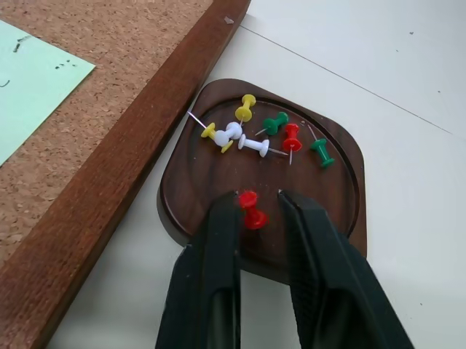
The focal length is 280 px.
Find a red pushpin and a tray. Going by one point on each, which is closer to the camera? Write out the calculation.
Red pushpin: at (252, 208), depth ≈ 10.9 cm
Tray: at (335, 195), depth ≈ 13.4 cm
Compare the depths: 10.9 < 13.4
Closer: red pushpin
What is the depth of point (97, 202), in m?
0.089
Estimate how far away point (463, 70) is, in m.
0.286
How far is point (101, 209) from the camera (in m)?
0.088
